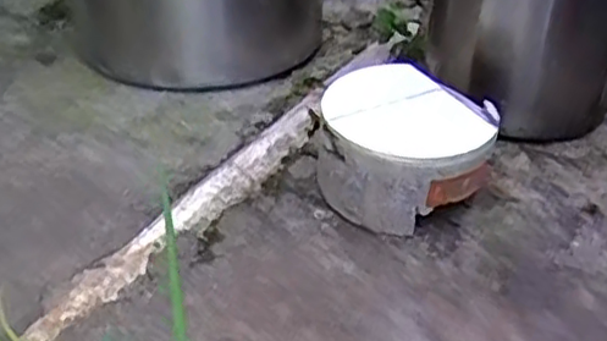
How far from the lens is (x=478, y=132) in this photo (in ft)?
4.228

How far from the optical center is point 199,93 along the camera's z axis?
68.69 inches

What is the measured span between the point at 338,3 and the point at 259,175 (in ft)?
3.281

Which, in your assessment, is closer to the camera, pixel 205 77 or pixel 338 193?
pixel 338 193

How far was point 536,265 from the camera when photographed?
1245mm

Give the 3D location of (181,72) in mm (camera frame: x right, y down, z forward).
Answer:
(-279, -223, 1749)

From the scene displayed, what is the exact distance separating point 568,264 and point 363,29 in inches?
38.81

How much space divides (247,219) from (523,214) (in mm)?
487

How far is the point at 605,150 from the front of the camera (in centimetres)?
155.9

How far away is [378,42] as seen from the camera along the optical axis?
6.574 feet

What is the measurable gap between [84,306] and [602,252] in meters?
0.833

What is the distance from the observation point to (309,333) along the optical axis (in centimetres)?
108.2

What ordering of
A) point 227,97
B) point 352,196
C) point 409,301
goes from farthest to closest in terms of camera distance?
point 227,97
point 352,196
point 409,301

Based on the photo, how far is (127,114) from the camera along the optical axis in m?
1.625

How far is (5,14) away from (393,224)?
154.6 cm

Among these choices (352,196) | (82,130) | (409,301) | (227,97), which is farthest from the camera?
(227,97)

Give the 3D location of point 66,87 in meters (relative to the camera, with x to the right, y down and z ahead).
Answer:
(-0.536, -0.188, 1.735)

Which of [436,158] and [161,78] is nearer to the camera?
[436,158]

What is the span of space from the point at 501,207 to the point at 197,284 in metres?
0.567

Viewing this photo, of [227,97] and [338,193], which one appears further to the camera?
[227,97]

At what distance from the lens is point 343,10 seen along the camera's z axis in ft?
7.404

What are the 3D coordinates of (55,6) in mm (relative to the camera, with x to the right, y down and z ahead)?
(-735, -485, 2273)

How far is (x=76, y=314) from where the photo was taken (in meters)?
1.078
